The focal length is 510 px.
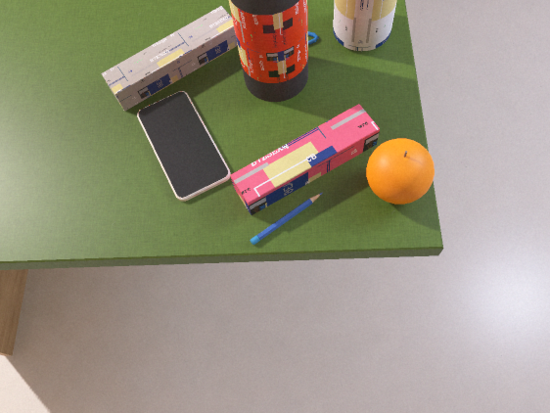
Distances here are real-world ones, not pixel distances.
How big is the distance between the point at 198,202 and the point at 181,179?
36mm

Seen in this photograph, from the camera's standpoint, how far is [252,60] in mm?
618

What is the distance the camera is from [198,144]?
0.657 metres

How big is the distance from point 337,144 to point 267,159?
8.4 cm

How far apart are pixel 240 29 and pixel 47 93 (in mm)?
317

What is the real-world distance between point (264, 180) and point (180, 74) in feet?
0.728

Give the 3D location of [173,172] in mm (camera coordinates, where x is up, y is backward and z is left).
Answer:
(43, -642, 128)

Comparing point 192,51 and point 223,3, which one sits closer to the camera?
point 192,51

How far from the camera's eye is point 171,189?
64.2cm

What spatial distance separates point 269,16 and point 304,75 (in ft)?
0.454

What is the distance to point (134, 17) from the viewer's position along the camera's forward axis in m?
0.766

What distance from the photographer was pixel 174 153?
2.145 feet

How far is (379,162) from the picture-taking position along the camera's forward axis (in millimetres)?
568

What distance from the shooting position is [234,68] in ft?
2.337

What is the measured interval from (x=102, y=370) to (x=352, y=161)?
910 millimetres

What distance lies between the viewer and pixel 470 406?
1147 mm

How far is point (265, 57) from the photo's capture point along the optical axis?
604mm

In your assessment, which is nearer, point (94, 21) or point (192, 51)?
point (192, 51)

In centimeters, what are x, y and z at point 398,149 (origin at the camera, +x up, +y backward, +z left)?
(6.3, -56.5, -13.6)

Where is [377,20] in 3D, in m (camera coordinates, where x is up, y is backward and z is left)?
(0.236, -0.652, -0.129)
